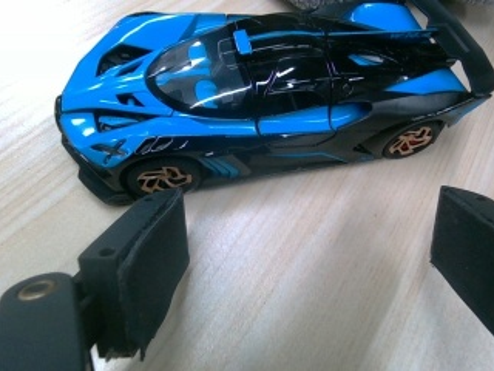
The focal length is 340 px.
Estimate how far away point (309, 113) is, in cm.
11.0
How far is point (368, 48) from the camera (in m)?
0.12
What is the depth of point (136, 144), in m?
0.10
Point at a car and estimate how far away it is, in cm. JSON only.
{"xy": [212, 98], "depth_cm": 10.7}
